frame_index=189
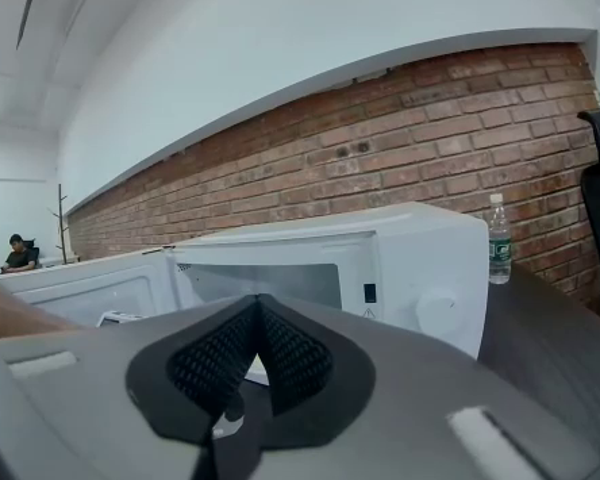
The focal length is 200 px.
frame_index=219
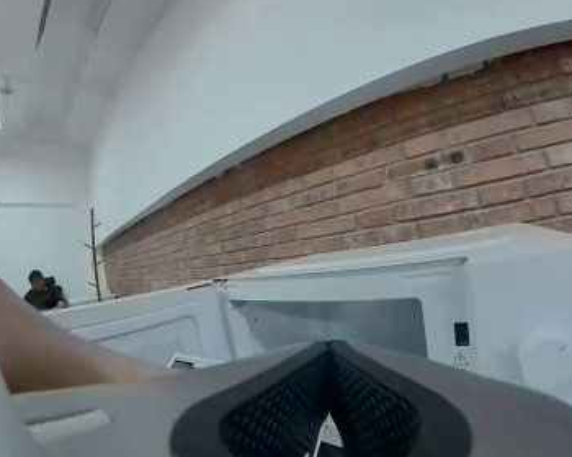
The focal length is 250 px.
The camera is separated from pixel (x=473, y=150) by 20 inches.
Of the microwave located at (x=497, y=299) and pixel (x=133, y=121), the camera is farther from pixel (x=133, y=121).
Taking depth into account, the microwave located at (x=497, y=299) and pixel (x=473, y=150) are 22 inches apart.
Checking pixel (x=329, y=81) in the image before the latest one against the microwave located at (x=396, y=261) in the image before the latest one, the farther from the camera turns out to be pixel (x=329, y=81) in the image before the latest one.
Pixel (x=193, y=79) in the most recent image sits 45 inches from the camera.
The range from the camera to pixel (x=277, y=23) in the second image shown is 30 inches.
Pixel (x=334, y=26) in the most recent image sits 24 inches from the camera.
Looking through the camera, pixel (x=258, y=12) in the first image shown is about 19 inches away.
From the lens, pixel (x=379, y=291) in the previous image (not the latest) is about 8 inches away.
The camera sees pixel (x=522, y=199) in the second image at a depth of 17 inches.
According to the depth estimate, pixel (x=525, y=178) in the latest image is 16 inches from the camera.
